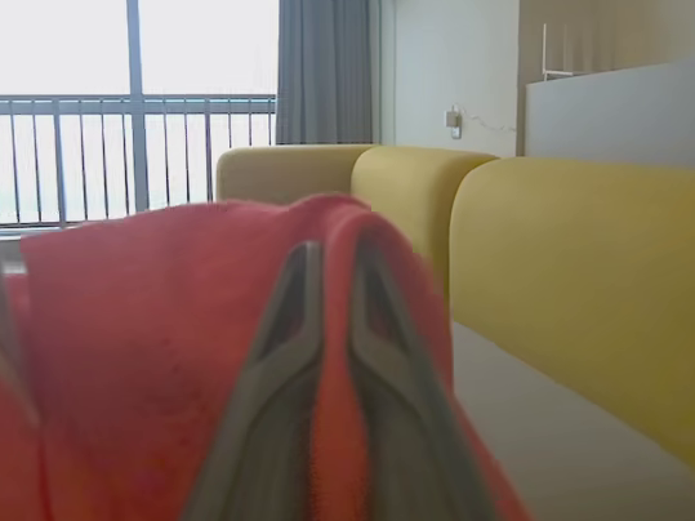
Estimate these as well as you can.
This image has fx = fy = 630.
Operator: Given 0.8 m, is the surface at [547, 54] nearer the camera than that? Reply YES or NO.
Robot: NO.
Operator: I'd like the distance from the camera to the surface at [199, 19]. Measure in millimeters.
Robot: 3738 mm.
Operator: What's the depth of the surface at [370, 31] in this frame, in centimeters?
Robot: 369.7 cm.
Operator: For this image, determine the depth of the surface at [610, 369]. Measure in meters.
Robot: 1.038 m.
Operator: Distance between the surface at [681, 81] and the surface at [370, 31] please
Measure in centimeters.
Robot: 267.7 cm.
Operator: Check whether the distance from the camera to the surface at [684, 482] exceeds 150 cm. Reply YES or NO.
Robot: NO.
